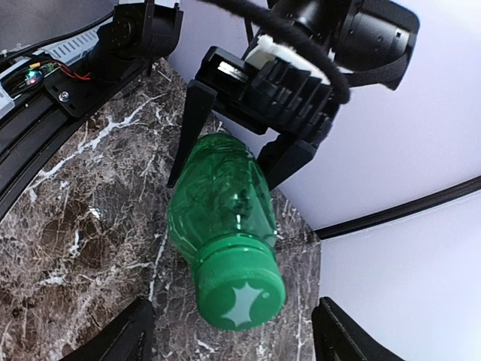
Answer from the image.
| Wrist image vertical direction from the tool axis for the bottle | up |
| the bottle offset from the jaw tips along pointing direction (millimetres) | 34 |
